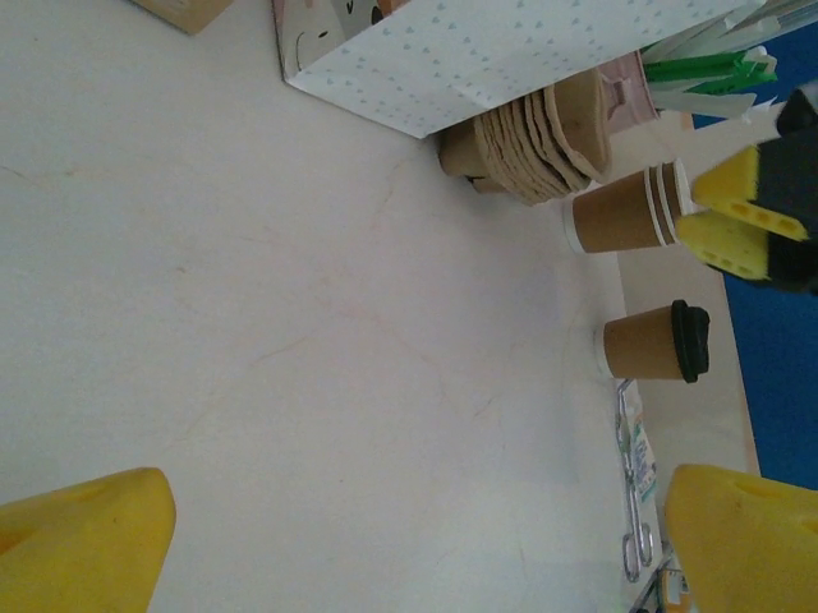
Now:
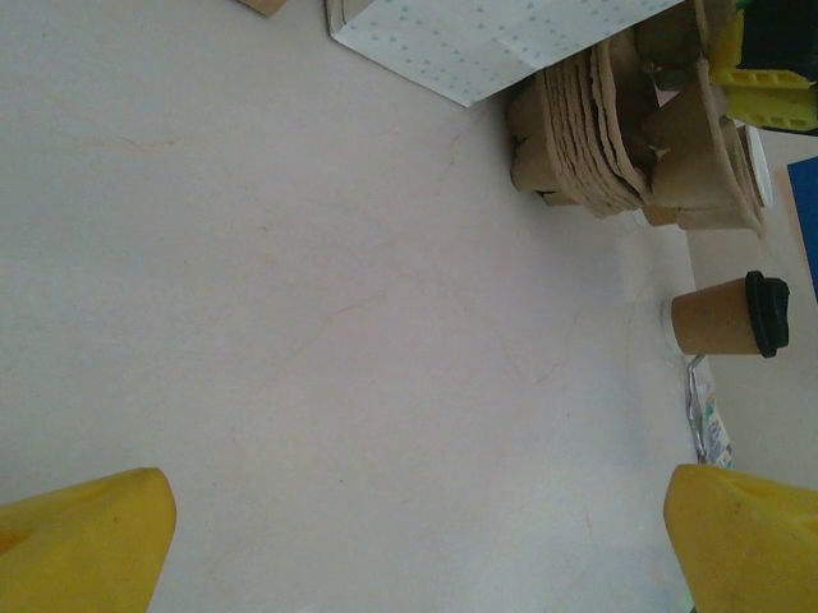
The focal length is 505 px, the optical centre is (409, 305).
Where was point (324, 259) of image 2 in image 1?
[254, 297]
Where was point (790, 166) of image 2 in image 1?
hidden
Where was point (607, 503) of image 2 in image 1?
[540, 531]
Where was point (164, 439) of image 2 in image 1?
hidden
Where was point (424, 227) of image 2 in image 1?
[363, 260]
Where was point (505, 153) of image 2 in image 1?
[447, 183]
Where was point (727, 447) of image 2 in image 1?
[652, 466]
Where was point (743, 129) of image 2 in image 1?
[671, 163]
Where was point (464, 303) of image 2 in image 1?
[402, 337]
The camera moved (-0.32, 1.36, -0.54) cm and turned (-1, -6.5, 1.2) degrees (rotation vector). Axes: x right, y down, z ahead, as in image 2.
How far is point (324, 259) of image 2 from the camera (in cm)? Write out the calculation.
In image 1: (254, 297)
Lens distortion: small
Without the rotation = (254, 297) rotated by (1, 6.5, -1.2) degrees = (315, 291)
Parallax in y = 291 - 259 = 32 px
Pixels from centre = 291 - 305 = -14 px
Depth = (focal length * move down - pixels from centre * move ahead) / parallax = (505 * 1.36 - (-14) * (-0.54)) / 32 = (686.8 - 7.56) / 32 = 679.24 / 32 = 21.2 cm
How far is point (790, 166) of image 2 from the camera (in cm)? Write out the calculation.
In image 1: hidden, so can't triangulate
Depth ≈ 69.5 cm
